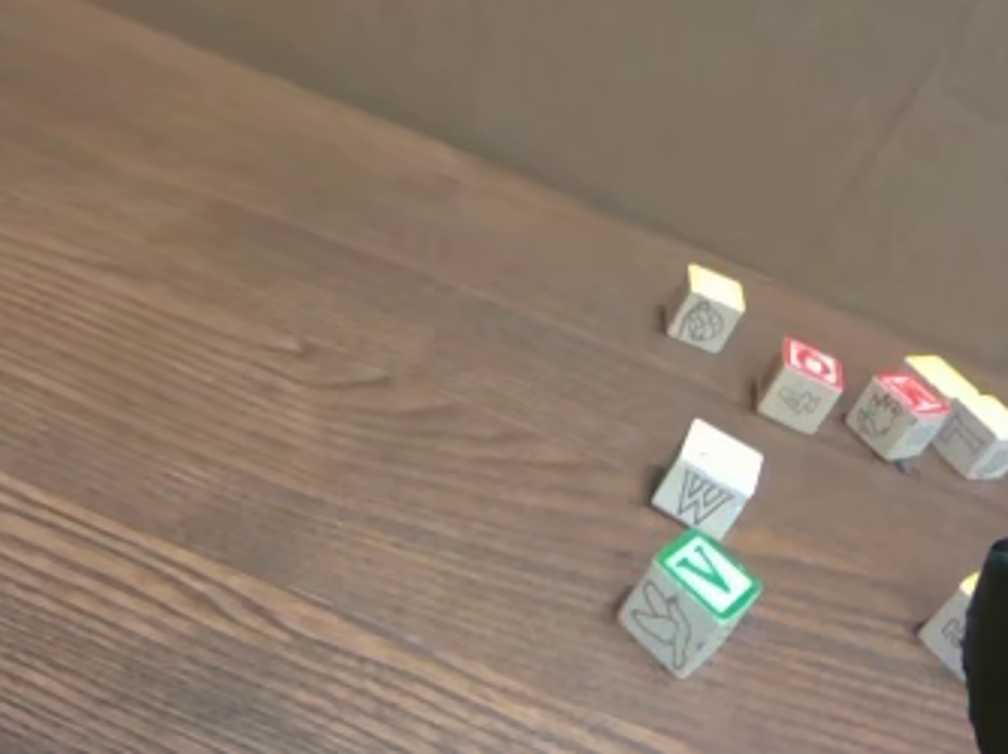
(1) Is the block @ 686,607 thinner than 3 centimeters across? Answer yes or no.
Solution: no
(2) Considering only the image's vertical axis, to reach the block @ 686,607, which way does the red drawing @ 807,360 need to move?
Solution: down
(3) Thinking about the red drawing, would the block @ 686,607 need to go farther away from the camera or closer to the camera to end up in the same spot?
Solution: farther
